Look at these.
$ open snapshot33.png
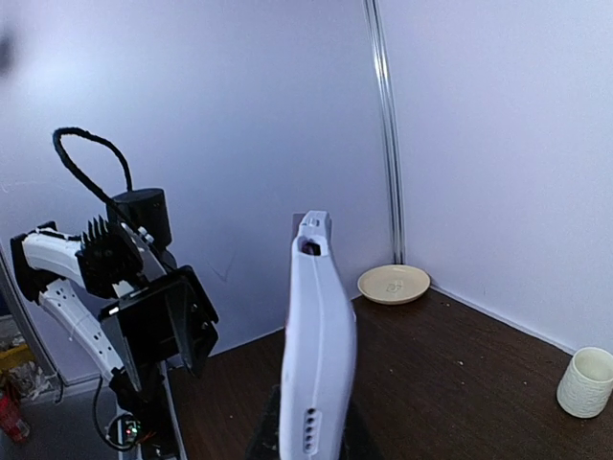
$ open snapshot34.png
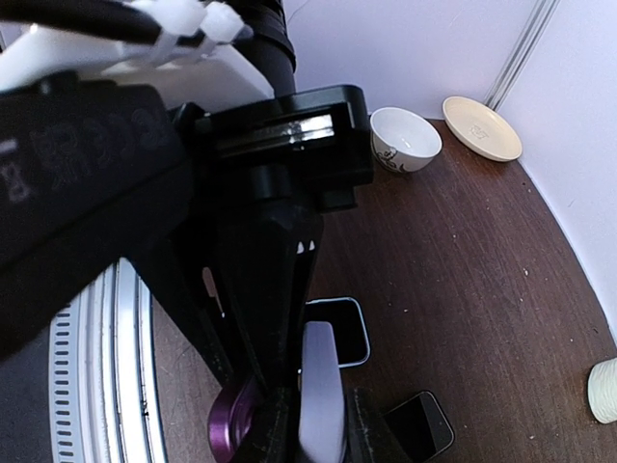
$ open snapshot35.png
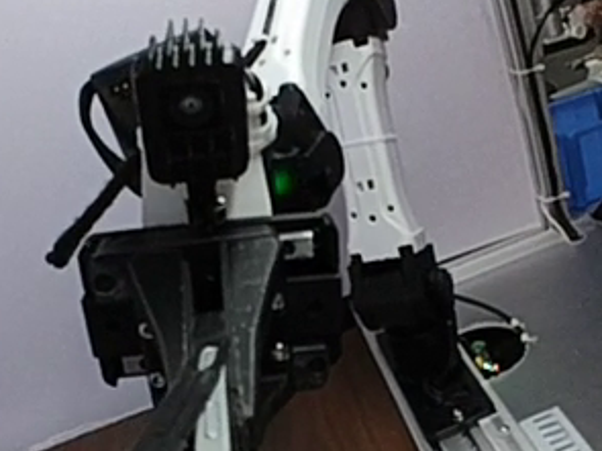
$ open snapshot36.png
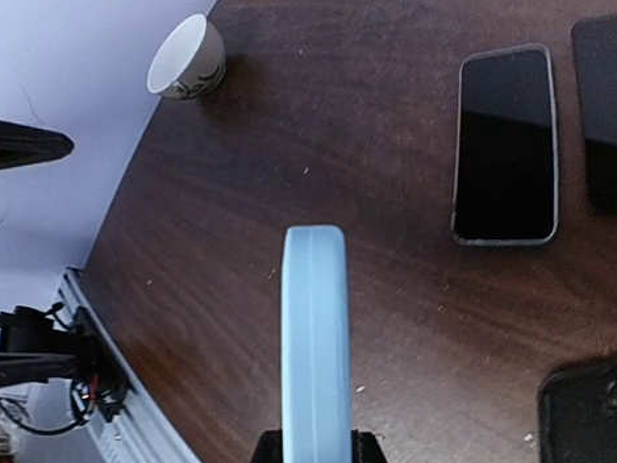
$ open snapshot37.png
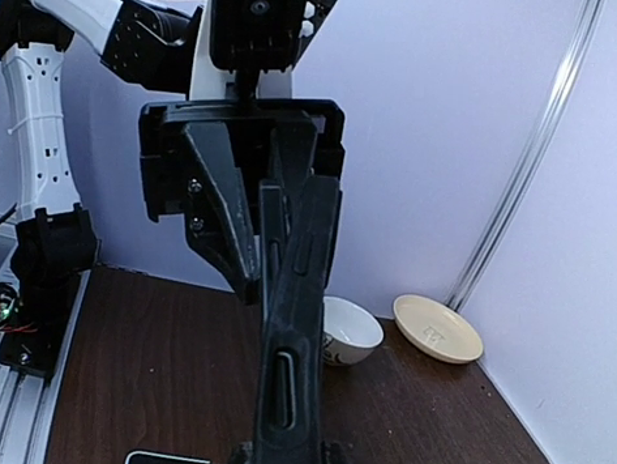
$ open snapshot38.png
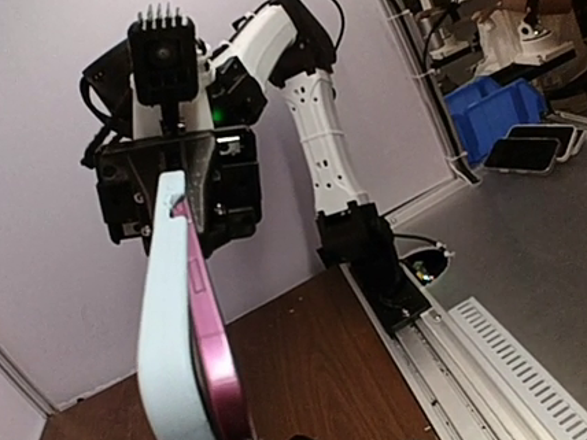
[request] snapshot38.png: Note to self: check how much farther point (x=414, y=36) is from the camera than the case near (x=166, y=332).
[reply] 25.1 in more distance.
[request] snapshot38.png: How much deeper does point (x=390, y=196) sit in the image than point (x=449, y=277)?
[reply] Close to 9.1 in.
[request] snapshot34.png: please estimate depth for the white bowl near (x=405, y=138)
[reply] It's 19.9 in away.
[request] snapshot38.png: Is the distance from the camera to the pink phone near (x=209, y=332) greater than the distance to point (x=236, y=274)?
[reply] nope
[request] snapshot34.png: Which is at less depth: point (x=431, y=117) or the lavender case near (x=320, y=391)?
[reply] The lavender case near (x=320, y=391) is closest.
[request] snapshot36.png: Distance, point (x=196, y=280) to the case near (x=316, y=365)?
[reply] About 15.4 in.
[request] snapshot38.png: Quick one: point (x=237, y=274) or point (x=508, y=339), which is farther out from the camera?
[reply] The more distant is point (x=237, y=274).
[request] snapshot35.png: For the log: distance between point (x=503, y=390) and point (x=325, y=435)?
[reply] 7.0 in or so.
